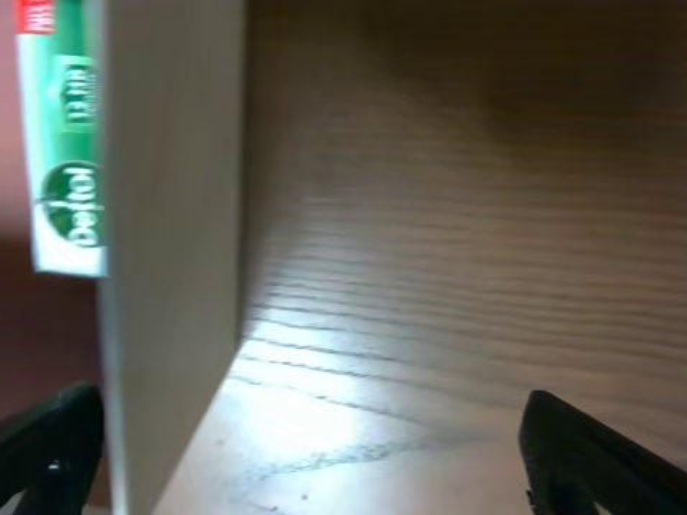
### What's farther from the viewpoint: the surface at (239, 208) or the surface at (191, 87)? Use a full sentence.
Comparing the surface at (239, 208) with the surface at (191, 87), the object at greater depth is the surface at (239, 208).

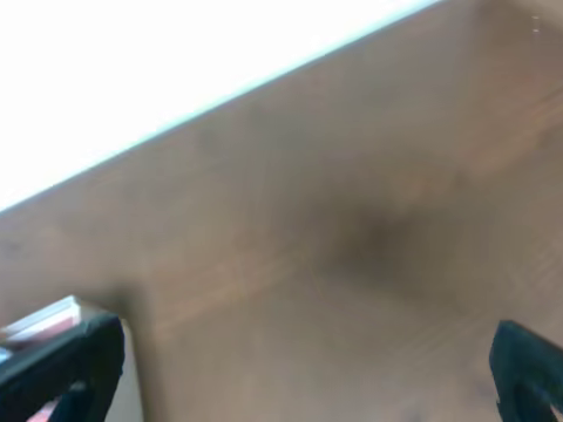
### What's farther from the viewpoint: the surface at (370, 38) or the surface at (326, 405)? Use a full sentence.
Comparing the surface at (370, 38) with the surface at (326, 405), the object at greater depth is the surface at (370, 38).

